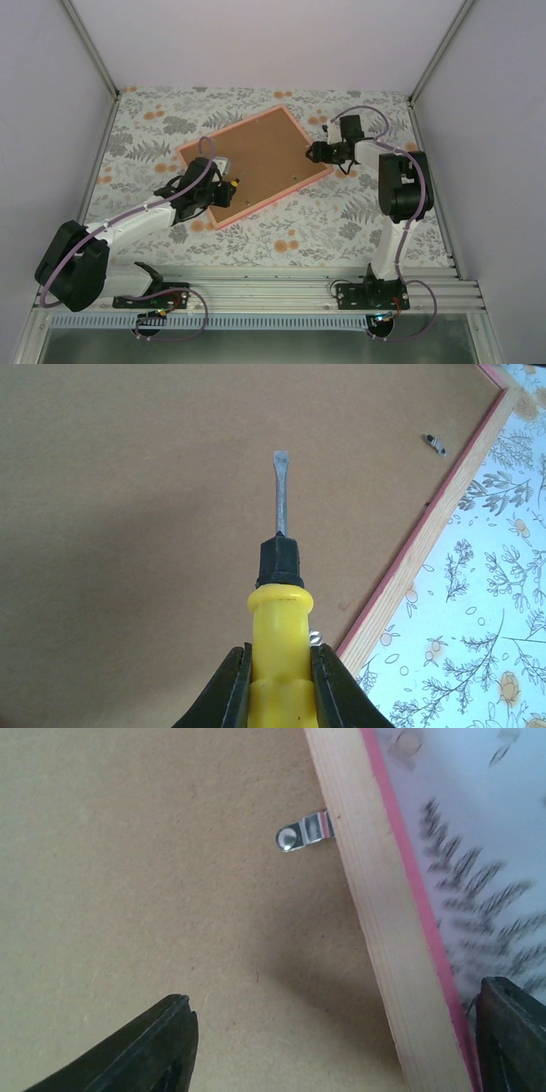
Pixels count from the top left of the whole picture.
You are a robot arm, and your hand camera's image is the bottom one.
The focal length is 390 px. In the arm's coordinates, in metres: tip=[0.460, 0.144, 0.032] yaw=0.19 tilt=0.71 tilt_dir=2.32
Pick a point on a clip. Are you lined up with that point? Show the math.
Clip: at (304, 831)
Where the gripper would land if lowered vertically: (349, 1002)
Gap right in the picture ≈ -0.011 m
Gap up in the picture ≈ 0.050 m
Picture right, in the arm's axes = (cos(yaw), sin(yaw)) = (cos(0.19), sin(0.19)) = (0.982, 0.189)
Picture up, in the arm's axes = (-sin(yaw), cos(yaw)) = (-0.189, 0.982)
Move = gap right * picture right + gap up * picture up = -0.011 * (0.982, 0.189) + 0.050 * (-0.189, 0.982) = (-0.020, 0.047) m
Goal = tip + move = (0.460, 0.144) + (-0.020, 0.047) = (0.440, 0.191) m
Distance to move = sqrt((-0.020)^2 + 0.047^2) = 0.051 m
Lined up (within 0.02 m)? 0.051 >= 0.02, so no
